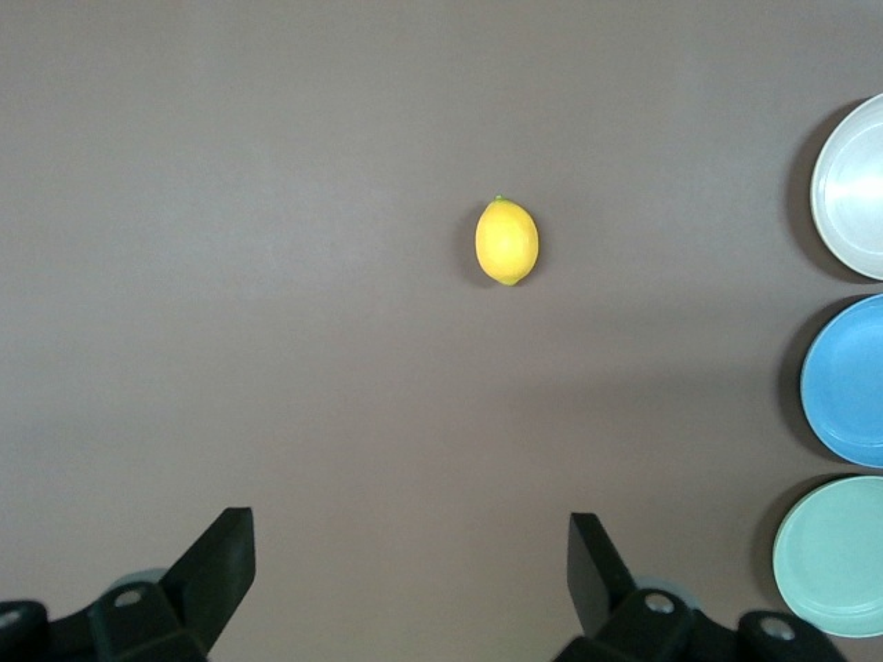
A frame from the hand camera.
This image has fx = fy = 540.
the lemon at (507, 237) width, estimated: 0.068 m
